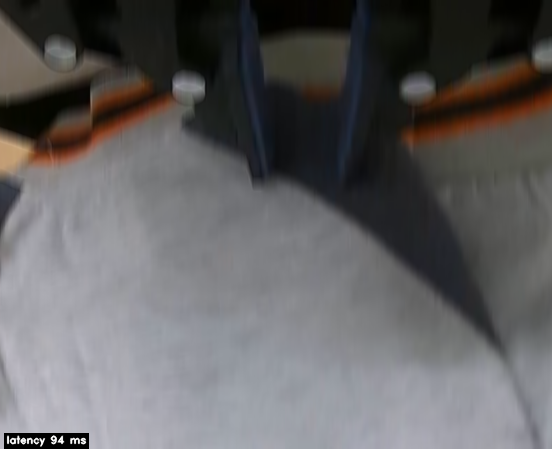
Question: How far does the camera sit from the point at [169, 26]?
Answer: 6.7 centimetres, roughly.

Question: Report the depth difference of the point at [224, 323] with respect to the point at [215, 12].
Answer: 7.9 centimetres.

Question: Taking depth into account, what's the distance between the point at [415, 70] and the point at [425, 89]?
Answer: I'd say 0.6 centimetres.

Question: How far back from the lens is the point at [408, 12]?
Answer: Looks like 6.6 centimetres.

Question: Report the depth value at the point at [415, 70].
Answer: I'd say 7.5 centimetres.

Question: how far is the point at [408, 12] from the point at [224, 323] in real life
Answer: roughly 11.8 centimetres

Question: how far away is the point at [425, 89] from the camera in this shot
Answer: Looks like 7.9 centimetres.

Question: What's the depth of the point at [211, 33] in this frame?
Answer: 7.4 centimetres from the camera.

